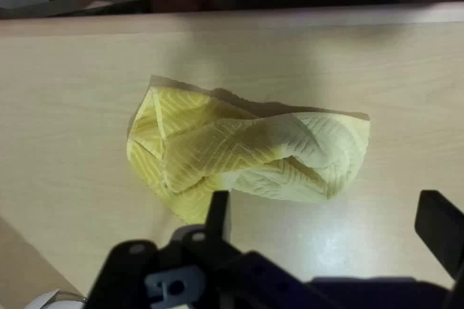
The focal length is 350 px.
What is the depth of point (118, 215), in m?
0.61
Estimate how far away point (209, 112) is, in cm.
51.6
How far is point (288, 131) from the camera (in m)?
0.48
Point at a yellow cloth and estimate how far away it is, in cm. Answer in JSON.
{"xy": [205, 149], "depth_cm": 46.6}
